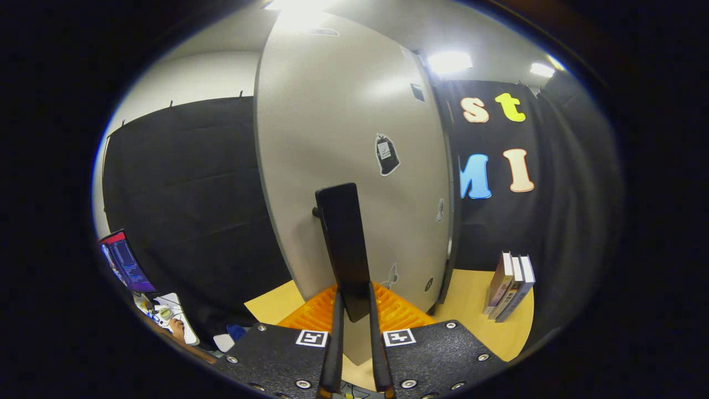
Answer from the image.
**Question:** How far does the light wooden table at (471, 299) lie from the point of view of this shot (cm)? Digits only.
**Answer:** 50.5

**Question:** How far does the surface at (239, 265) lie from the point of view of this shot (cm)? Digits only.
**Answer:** 93.9

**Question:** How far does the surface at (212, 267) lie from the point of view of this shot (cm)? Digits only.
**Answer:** 82.4

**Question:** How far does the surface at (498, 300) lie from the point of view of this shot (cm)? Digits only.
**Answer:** 36.1

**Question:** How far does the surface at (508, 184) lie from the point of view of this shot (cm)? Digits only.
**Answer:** 80.9

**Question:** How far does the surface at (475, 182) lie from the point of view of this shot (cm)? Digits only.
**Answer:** 95.2

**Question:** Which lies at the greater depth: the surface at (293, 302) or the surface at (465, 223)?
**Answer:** surface at (465, 223)

